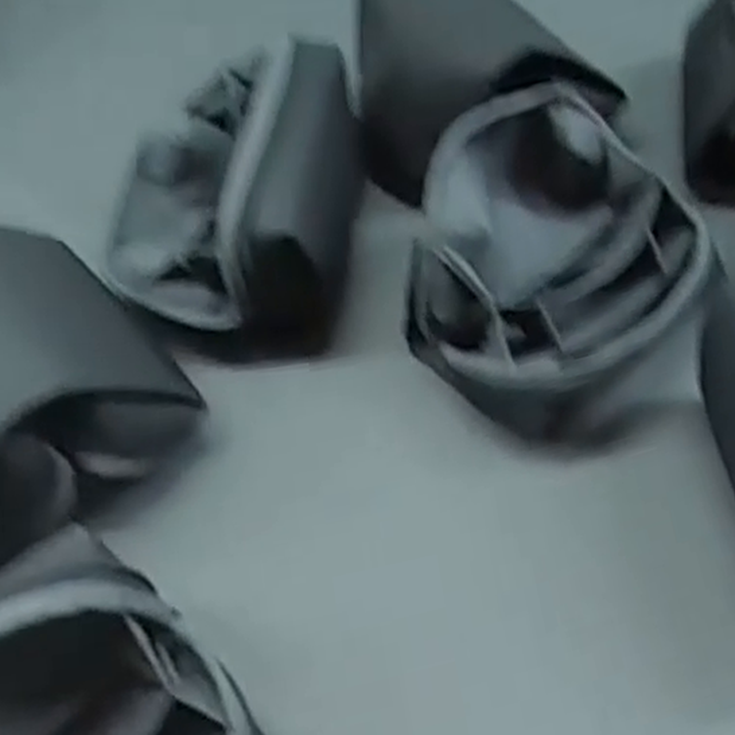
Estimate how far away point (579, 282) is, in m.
0.500
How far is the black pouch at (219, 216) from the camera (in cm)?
59.1
